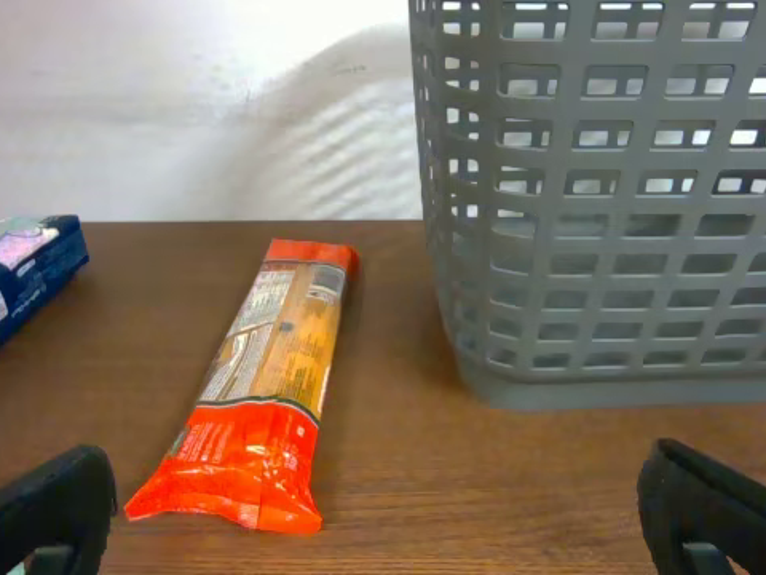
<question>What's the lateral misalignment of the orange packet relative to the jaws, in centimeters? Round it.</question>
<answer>8 cm to the left, roughly.</answer>
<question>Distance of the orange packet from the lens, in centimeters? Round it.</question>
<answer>It's about 26 cm away.</answer>
